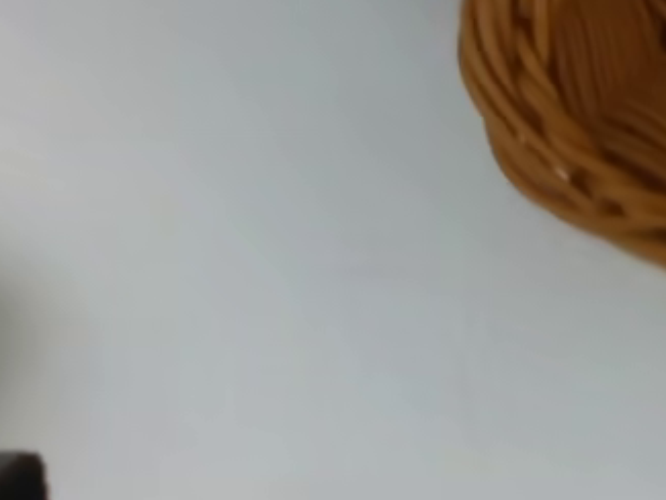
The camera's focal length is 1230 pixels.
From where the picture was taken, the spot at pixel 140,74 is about 274 millimeters away.
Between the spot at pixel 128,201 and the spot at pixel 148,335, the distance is 30 millimeters.
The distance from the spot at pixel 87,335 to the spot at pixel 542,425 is 104 millimeters.
